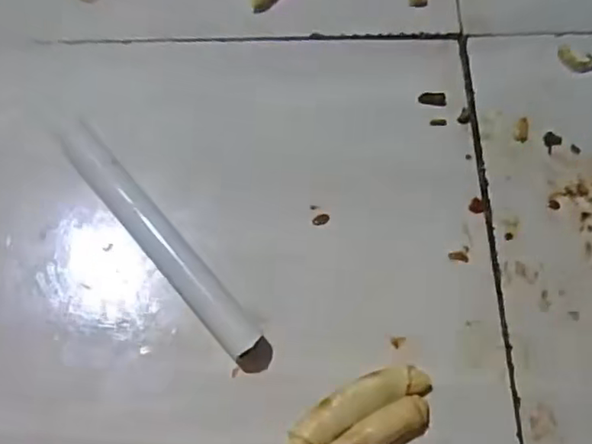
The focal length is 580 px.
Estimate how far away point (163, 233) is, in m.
0.39
